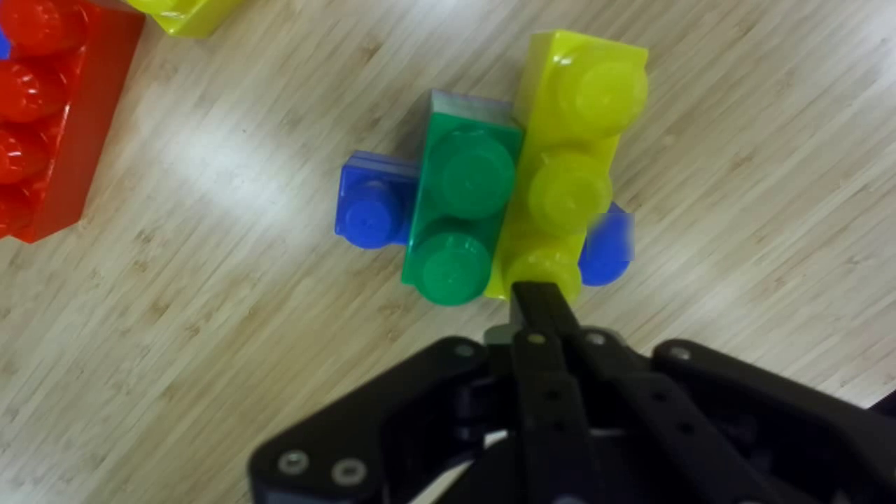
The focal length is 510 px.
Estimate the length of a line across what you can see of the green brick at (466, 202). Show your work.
Actual size ≈ 3.3 cm
Opposite edges: (416, 194), (505, 209)
Apparent size = √((505 − 416)² + (209 − 194)²) = 90 px
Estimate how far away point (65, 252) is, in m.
0.305
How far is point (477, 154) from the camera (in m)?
0.162
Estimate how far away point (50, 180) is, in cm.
25.2
